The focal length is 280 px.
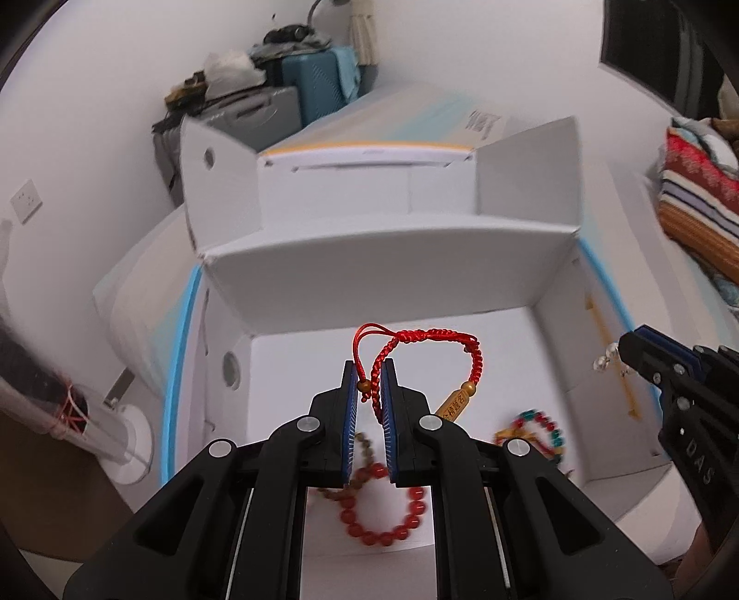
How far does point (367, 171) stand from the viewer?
1.265ft

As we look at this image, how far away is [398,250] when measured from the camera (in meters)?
0.212

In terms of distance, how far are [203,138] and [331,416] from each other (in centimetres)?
25.2

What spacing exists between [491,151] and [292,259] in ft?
1.112

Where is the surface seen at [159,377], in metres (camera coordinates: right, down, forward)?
(-0.255, 0.091, 0.271)

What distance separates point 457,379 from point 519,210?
0.222 m

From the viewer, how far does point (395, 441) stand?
0.074 meters

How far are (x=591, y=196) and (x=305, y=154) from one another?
0.720m

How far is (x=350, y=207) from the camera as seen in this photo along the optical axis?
400 millimetres

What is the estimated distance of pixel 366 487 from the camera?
19.8 cm

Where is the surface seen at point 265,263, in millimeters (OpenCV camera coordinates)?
(-76, -30, 202)

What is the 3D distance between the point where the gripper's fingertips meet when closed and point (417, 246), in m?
0.118

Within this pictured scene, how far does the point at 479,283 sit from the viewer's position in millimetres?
254

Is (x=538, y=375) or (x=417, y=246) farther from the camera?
(x=538, y=375)

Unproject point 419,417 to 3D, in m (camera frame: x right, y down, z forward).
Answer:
(0.017, 0.036, 0.084)

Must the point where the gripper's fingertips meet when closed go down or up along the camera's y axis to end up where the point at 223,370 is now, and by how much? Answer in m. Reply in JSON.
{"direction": "down", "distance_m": 0.020}

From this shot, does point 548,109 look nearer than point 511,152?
No

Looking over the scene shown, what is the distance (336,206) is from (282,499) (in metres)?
0.396

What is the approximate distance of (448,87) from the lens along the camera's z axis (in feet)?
3.028

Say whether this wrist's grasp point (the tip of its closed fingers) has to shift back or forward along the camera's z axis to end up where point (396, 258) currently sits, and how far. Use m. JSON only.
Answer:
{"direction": "forward", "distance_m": 0.087}

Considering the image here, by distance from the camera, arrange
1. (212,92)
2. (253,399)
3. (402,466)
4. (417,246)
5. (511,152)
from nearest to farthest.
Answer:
1. (402,466)
2. (417,246)
3. (253,399)
4. (511,152)
5. (212,92)

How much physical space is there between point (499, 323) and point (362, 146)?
0.308 m

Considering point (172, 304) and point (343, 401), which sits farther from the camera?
point (172, 304)

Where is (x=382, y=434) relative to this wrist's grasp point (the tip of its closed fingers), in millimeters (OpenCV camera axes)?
(13, 78, 96)

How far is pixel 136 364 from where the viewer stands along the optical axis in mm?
291

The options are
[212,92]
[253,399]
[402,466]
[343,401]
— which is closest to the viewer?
[402,466]

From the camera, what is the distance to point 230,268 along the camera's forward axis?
0.653ft
